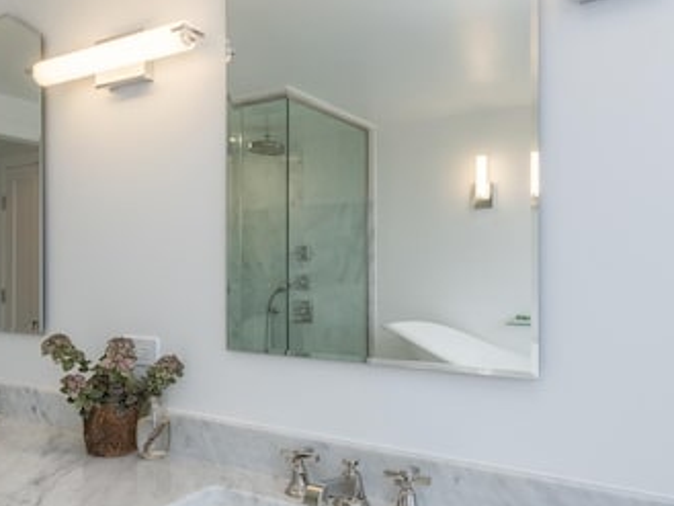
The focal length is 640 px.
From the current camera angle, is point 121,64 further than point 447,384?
Yes

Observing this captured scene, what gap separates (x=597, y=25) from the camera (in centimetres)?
108

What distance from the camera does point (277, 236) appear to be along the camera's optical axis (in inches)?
52.9

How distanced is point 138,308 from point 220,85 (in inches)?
22.4

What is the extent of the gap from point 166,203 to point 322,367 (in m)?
0.55

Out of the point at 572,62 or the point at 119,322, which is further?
the point at 119,322

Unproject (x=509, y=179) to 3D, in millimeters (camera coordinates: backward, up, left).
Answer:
(-1119, 119, -274)

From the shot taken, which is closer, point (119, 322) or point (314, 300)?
point (314, 300)

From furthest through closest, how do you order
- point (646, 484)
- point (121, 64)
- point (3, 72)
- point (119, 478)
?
point (3, 72) > point (121, 64) > point (119, 478) > point (646, 484)

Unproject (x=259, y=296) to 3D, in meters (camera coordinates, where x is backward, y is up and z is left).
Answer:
(-1.35, -0.09, 0.17)

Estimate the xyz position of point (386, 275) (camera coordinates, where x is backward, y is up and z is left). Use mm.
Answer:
(-1224, -43, -85)

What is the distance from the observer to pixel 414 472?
3.73 feet

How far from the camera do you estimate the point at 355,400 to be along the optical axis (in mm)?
1239

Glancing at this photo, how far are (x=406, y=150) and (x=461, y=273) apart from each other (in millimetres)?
244

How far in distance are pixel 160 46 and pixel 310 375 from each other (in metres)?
0.80

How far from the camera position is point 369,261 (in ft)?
4.07

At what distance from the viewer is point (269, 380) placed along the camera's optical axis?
52.7 inches

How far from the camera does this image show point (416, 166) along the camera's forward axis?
1193 millimetres

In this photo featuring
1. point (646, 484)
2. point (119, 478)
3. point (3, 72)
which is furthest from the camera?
point (3, 72)

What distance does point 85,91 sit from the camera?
1642 millimetres

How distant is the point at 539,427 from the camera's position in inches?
43.1

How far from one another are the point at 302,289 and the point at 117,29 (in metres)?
0.85

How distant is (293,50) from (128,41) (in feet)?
1.37
